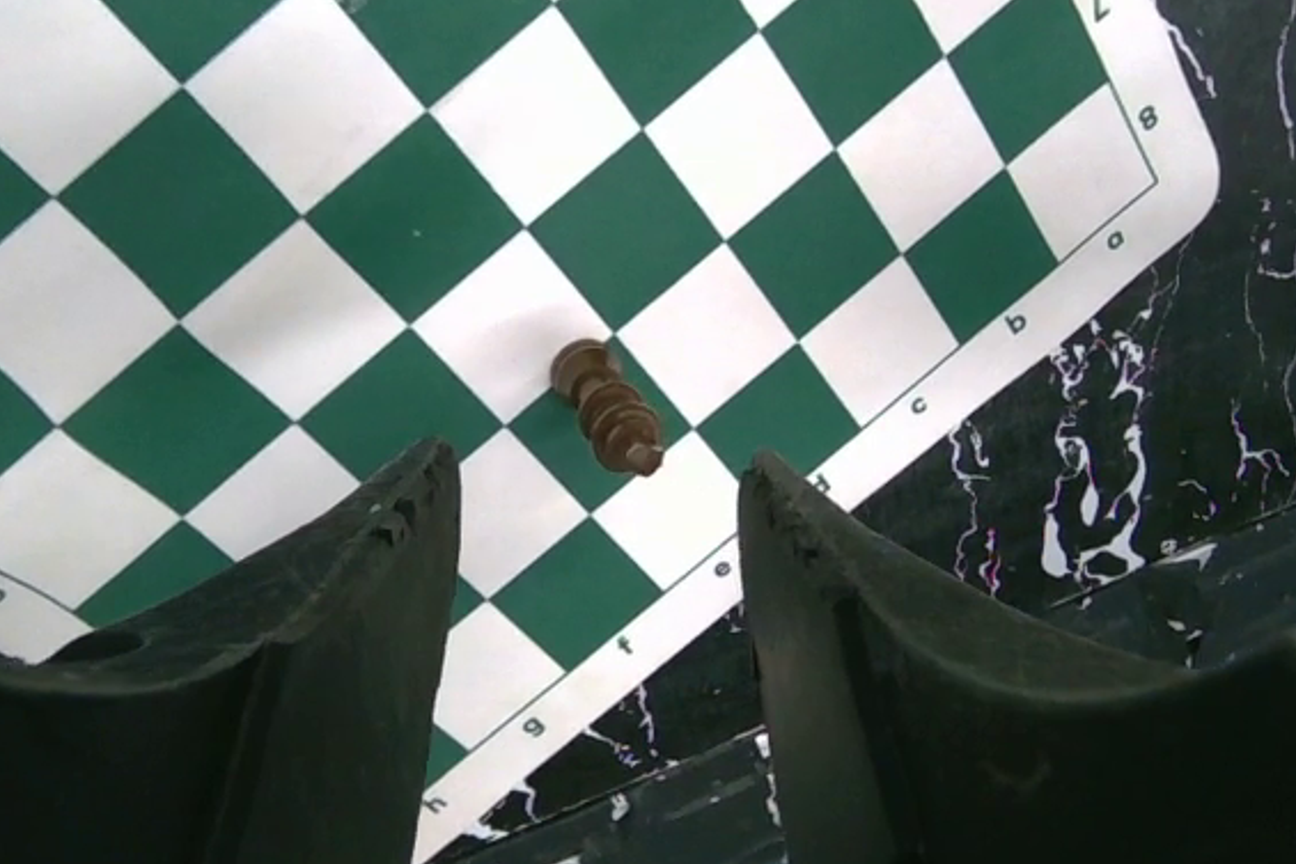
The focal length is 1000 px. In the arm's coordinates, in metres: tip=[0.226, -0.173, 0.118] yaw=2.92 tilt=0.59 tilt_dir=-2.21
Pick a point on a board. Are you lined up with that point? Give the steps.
Board: at (381, 88)
Spot straight below the gripper: (489, 286)
Gap right in the image: about -0.022 m
Gap up in the image: about 0.048 m
Image right, in the arm's axes = (cos(yaw), sin(yaw)) = (cos(2.92), sin(2.92)) = (-0.976, 0.220)
Image up, in the arm's axes = (-sin(yaw), cos(yaw)) = (-0.220, -0.976)
Move = gap right * image right + gap up * image up = -0.022 * (-0.976, 0.220) + 0.048 * (-0.220, -0.976) = (0.011, -0.052) m
Target = tip + move = (0.226, -0.173) + (0.011, -0.052) = (0.237, -0.225) m
Length of the move = sqrt(0.011^2 + (-0.052)^2) = 0.053 m
Lined up (within 0.02 m)? 0.053 >= 0.02, so no
